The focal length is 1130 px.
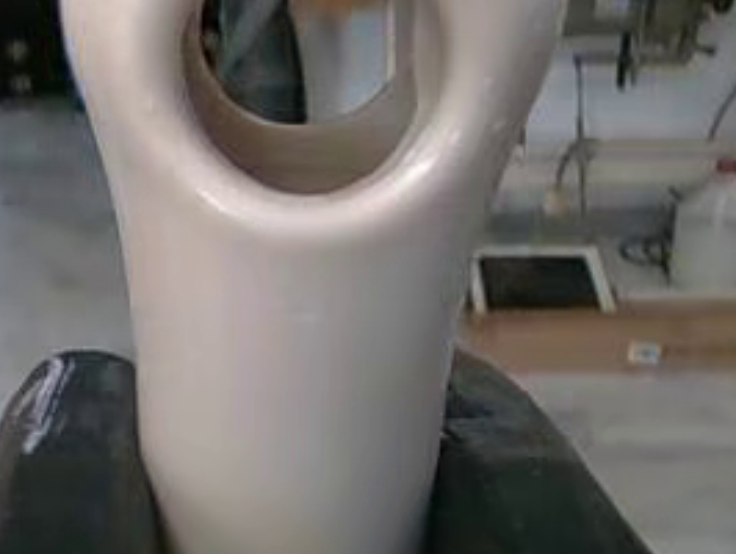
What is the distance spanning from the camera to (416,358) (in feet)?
0.226

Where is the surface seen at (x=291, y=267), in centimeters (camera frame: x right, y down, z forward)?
(-0.4, -0.1, 6.4)

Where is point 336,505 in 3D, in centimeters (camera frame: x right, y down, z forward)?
(-0.2, 1.4, 7.0)

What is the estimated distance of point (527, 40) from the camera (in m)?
0.067

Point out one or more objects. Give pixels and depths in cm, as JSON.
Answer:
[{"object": "broom handle", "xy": [297, 375], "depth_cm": 6.6}]

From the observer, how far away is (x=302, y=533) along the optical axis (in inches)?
2.79

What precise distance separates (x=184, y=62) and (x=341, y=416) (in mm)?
23

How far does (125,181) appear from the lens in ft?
0.216

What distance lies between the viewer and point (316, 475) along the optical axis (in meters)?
0.069

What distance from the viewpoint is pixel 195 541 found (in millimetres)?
73

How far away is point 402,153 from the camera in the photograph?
0.067 meters

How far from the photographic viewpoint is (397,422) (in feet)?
0.230
